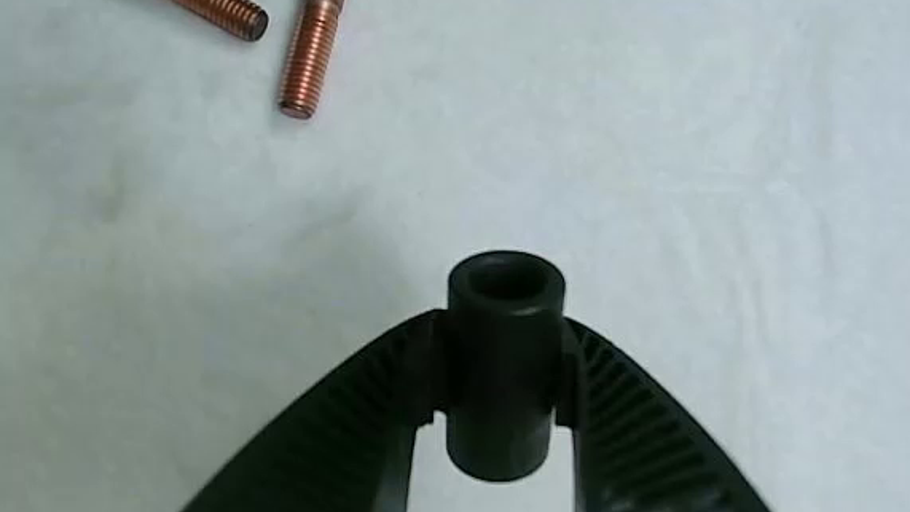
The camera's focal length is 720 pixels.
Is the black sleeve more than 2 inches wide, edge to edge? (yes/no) No.
